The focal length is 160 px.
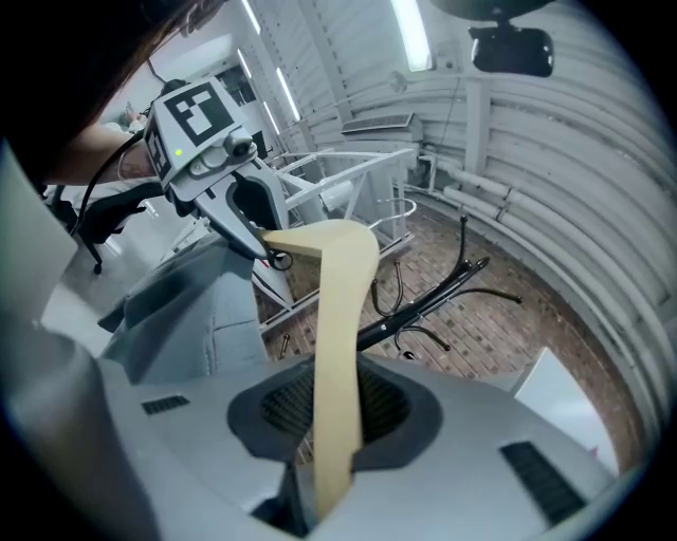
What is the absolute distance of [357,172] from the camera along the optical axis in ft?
2.069

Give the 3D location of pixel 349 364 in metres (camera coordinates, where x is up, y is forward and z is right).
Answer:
(-0.053, 0.083, 0.006)

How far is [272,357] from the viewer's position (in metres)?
0.920

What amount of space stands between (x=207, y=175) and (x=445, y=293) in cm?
51.5

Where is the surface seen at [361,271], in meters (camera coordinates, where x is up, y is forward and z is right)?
(0.000, 0.115, 0.016)

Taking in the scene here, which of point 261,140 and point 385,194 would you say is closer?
point 385,194

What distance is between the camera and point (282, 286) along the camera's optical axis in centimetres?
103.2

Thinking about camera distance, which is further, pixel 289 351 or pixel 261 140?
pixel 261 140

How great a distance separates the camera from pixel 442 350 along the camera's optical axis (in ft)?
2.267

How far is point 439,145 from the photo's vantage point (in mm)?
1180

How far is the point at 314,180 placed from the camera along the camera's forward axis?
1.521m

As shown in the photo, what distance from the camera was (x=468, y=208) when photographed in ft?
3.227

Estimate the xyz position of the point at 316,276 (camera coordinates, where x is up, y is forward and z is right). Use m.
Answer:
(-0.041, 1.223, -0.175)

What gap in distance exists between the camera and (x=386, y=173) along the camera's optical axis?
0.750 meters

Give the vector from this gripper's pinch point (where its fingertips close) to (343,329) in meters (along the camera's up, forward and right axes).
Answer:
(0.017, -0.010, 0.009)

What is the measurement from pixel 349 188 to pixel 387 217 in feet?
1.039

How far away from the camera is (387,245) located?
1.084 metres

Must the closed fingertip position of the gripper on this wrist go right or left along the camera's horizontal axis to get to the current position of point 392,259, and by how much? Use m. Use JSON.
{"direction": "right", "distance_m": 0.399}

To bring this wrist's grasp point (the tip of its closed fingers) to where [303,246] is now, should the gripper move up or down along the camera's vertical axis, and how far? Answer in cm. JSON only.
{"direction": "up", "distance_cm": 7.5}

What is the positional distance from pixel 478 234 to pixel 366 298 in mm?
1076

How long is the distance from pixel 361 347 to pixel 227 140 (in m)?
0.462

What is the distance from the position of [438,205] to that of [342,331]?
5.709 feet

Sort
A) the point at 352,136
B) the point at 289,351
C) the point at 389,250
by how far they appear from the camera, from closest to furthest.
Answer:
the point at 289,351 < the point at 389,250 < the point at 352,136

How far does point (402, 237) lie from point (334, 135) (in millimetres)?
2776

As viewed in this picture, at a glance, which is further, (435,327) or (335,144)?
(335,144)

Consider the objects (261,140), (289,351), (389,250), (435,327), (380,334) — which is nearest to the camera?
(380,334)

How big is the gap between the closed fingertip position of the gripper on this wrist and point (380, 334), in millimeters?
324
